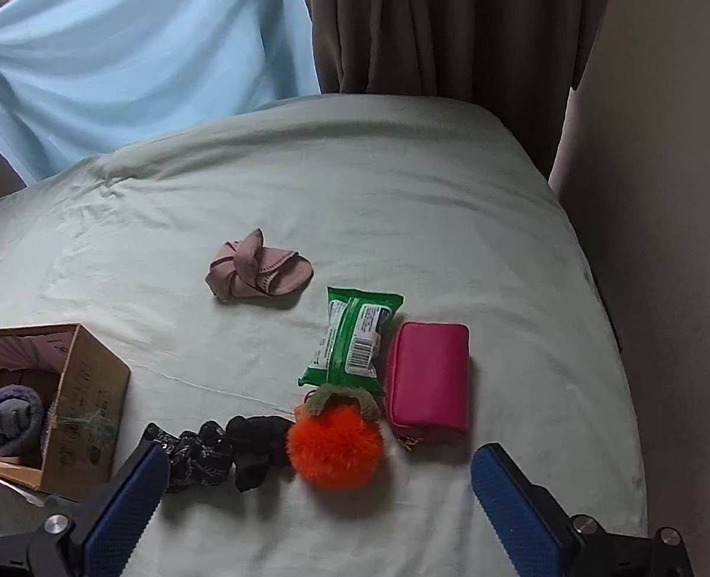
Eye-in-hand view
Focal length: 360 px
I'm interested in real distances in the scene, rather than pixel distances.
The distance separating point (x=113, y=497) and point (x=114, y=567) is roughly 2.0 cm.
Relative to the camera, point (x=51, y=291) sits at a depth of 43.6 cm.
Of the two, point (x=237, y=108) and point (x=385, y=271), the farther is point (x=237, y=108).
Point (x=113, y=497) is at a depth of 6.6 cm.
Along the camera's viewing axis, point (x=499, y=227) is 43.3 cm out.
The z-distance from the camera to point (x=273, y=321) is 37.1 cm.
